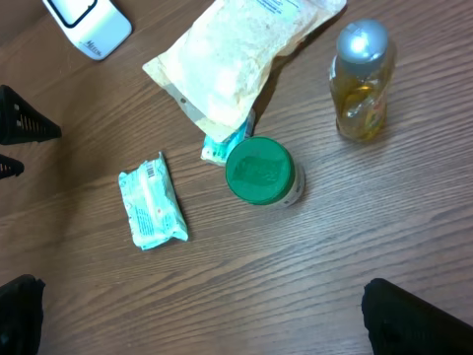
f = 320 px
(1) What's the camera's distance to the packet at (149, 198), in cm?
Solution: about 42.7 centimeters
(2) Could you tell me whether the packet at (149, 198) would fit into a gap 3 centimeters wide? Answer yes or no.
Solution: no
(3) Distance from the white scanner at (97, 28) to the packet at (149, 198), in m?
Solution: about 0.279 meters
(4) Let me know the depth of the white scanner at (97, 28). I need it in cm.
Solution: about 48.7 centimeters
